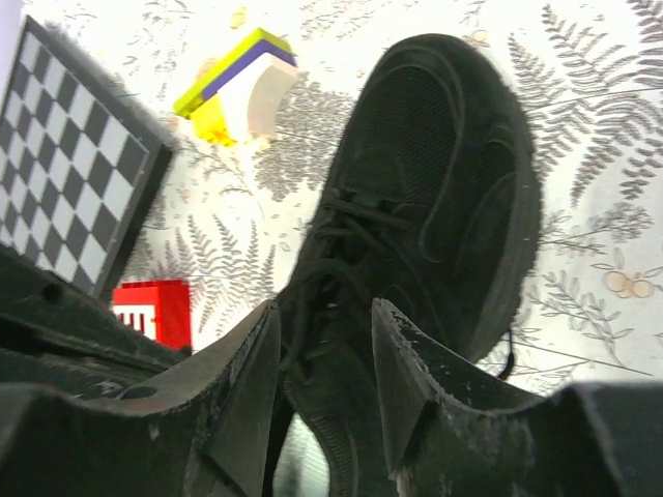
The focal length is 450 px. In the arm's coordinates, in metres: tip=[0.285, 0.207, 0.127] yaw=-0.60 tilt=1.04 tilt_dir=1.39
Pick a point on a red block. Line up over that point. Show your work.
Red block: at (150, 302)
Where the gripper would land: (453, 292)
Offset right in the image: about -0.231 m
Offset up in the image: about -0.013 m
Image right, in the arm's axes = (cos(yaw), sin(yaw)) = (cos(-0.60), sin(-0.60)) = (0.825, -0.565)
Image up, in the arm's axes = (-sin(yaw), cos(yaw)) = (0.565, 0.825)
Move = offset right * image right + offset up * image up = -0.231 * (0.825, -0.565) + (-0.013) * (0.565, 0.825) = (-0.198, 0.120) m
Target = tip + move = (0.285, 0.207) + (-0.198, 0.120) = (0.087, 0.327) m
Distance to move = sqrt((-0.198)^2 + 0.120^2) = 0.232 m
Already lined up (within 0.02 m)? 0.232 >= 0.02, so no
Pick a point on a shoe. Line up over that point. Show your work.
Shoe: at (422, 238)
Where the gripper would land: (453, 292)
Offset right in the image: about 0.011 m (as if seen from straight overhead; perspective puts the point's pixel left of the landing spot)
Offset up in the image: about 0.026 m
Image right, in the arm's axes = (cos(yaw), sin(yaw)) = (cos(-0.60), sin(-0.60)) = (0.825, -0.565)
Image up, in the arm's axes = (-sin(yaw), cos(yaw)) = (0.565, 0.825)
Move = offset right * image right + offset up * image up = 0.011 * (0.825, -0.565) + 0.026 * (0.565, 0.825) = (0.024, 0.015) m
Target = tip + move = (0.285, 0.207) + (0.024, 0.015) = (0.309, 0.222) m
Distance to move = sqrt(0.024^2 + 0.015^2) = 0.028 m
Already lined up (within 0.02 m)? 0.028 >= 0.02, so no
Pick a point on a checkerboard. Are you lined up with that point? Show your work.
Checkerboard: at (77, 163)
Where the gripper would land: (453, 292)
Offset right in the image: about -0.368 m
Offset up in the image: about 0.119 m
Image right, in the arm's axes = (cos(yaw), sin(yaw)) = (cos(-0.60), sin(-0.60)) = (0.825, -0.565)
Image up, in the arm's axes = (-sin(yaw), cos(yaw)) = (0.565, 0.825)
Move = offset right * image right + offset up * image up = -0.368 * (0.825, -0.565) + 0.119 * (0.565, 0.825) = (-0.236, 0.306) m
Target = tip + move = (0.285, 0.207) + (-0.236, 0.306) = (0.049, 0.513) m
Distance to move = sqrt((-0.236)^2 + 0.306^2) = 0.386 m
Lined up (within 0.02 m)? 0.386 >= 0.02, so no
